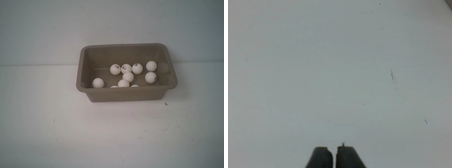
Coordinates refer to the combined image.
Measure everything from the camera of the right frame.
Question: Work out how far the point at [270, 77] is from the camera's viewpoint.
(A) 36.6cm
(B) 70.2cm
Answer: (A) 36.6cm

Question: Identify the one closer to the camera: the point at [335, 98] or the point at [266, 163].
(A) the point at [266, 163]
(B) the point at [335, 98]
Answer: (A) the point at [266, 163]

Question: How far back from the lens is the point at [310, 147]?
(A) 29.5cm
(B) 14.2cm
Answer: (A) 29.5cm

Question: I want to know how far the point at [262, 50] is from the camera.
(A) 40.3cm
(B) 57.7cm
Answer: (A) 40.3cm

